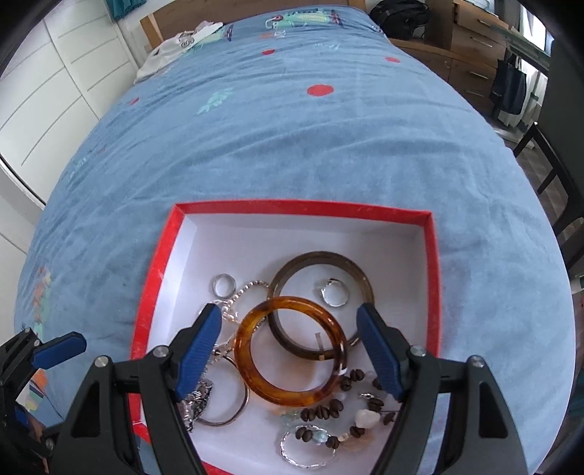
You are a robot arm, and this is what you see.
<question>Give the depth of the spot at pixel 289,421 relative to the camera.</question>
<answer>Around 122mm</answer>
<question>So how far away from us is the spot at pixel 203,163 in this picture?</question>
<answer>Around 249mm</answer>
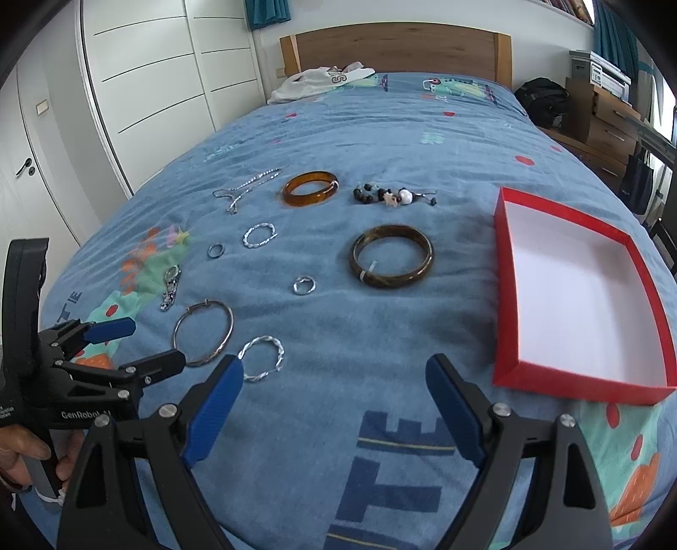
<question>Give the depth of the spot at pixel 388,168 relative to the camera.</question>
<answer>Around 345mm</answer>
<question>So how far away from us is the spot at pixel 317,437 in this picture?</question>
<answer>Around 140mm</answer>
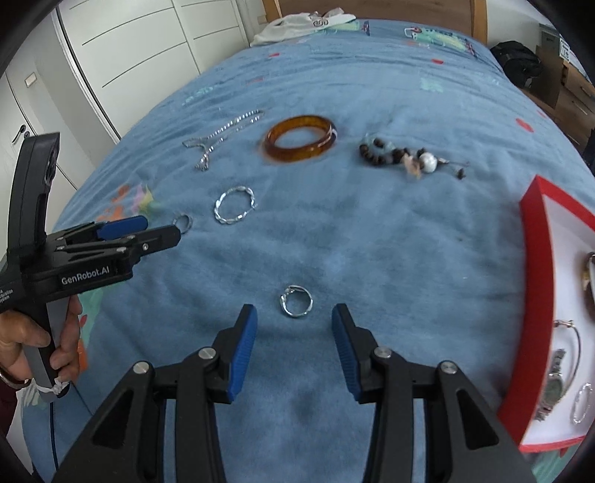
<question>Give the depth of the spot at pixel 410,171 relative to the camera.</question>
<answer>Around 159mm</answer>
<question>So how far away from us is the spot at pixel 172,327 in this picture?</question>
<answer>Around 149mm</answer>
